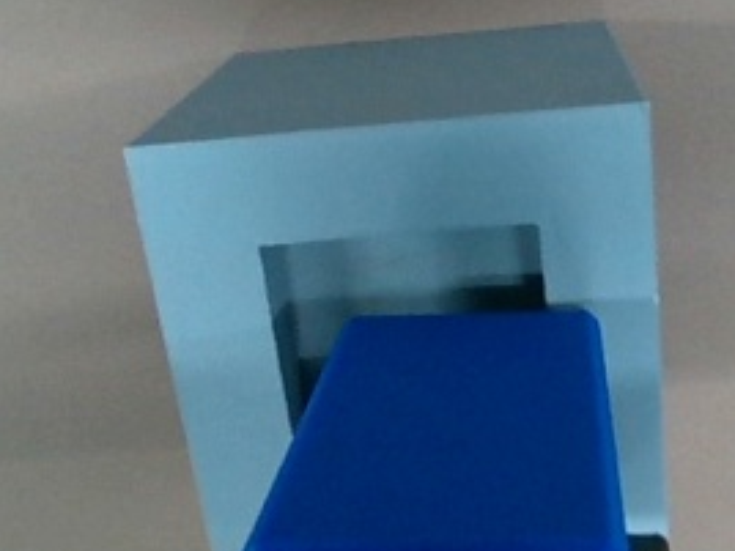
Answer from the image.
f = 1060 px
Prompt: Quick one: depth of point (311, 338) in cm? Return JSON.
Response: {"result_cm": 21.0}

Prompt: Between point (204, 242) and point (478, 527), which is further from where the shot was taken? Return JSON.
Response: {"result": "point (204, 242)"}

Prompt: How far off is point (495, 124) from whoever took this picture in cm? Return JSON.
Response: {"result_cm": 17.5}

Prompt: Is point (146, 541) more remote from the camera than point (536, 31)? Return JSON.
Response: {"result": true}

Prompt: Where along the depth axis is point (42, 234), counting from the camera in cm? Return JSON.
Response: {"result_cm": 28.4}

